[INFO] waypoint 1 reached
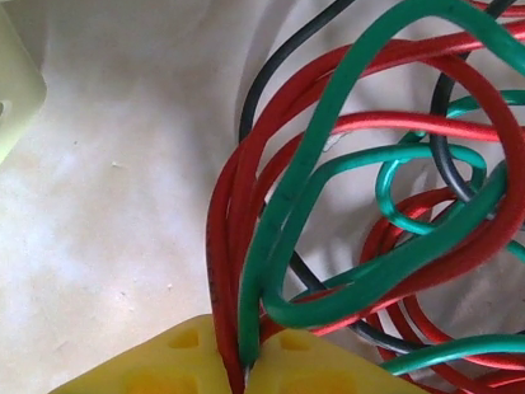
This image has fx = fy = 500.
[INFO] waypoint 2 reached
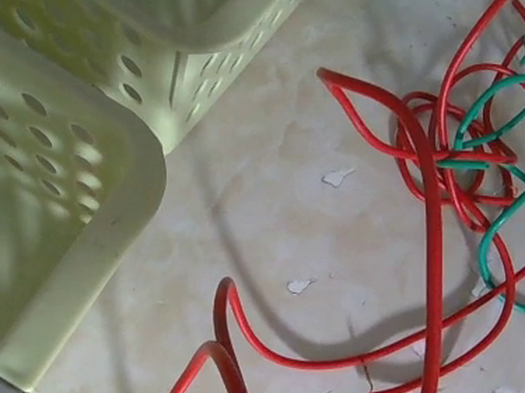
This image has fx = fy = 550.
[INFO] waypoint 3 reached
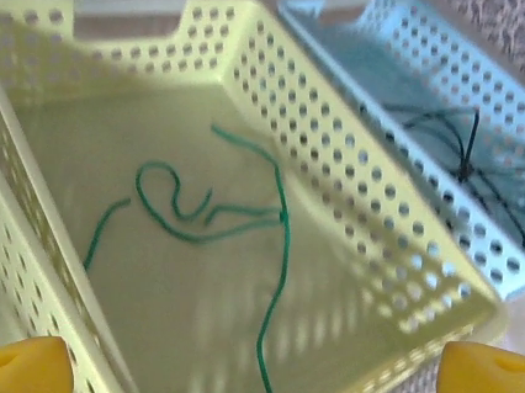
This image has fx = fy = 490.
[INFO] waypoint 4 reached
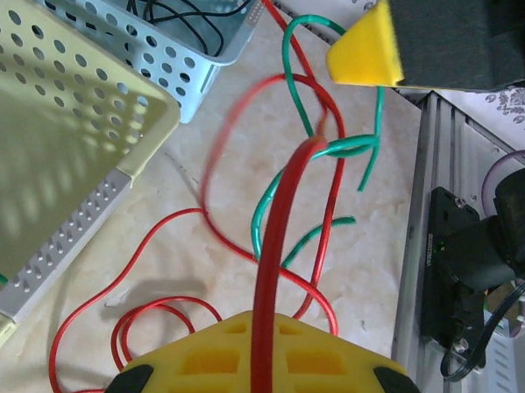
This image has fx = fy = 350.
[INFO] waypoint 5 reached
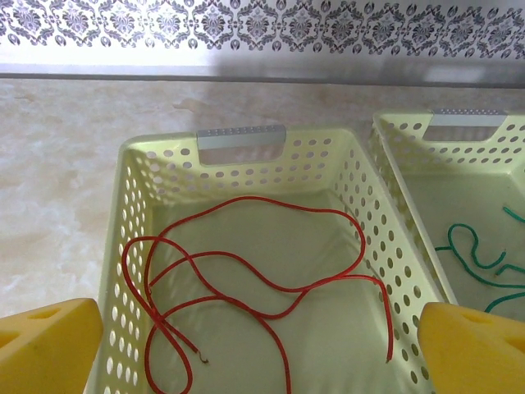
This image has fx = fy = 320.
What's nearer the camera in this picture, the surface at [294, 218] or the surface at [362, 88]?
the surface at [294, 218]
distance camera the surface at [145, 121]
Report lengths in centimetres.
41.0 cm
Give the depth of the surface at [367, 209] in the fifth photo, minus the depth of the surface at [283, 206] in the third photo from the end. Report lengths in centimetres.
-7.6 cm
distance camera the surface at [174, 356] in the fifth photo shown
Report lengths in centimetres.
24.5 cm
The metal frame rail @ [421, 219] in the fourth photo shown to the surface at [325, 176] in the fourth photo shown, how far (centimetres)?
12.7 cm
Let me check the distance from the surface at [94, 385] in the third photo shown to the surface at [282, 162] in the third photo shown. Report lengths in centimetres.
24.8 cm
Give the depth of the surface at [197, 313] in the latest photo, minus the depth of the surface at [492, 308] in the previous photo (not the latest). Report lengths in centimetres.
-9.7 cm
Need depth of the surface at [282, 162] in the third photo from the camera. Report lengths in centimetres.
38.9 cm
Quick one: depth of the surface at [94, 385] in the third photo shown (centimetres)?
17.3 cm
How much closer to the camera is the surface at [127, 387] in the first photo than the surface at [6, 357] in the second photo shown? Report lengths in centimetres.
3.4 cm
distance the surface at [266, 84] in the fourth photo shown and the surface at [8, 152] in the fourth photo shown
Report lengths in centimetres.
25.4 cm
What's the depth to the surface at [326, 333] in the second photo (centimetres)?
20.9 cm
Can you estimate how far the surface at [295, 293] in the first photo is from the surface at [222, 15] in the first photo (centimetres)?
7.4 cm
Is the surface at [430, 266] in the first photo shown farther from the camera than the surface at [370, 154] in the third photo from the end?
no
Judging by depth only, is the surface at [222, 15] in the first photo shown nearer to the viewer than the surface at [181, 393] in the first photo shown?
no
